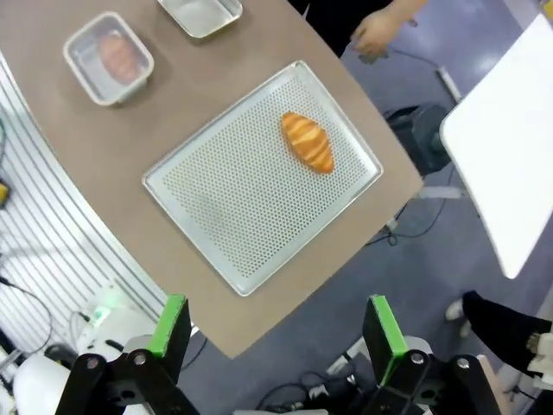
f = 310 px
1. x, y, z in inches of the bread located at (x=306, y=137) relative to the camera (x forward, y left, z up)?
(22.7, -2.1, 5.6)
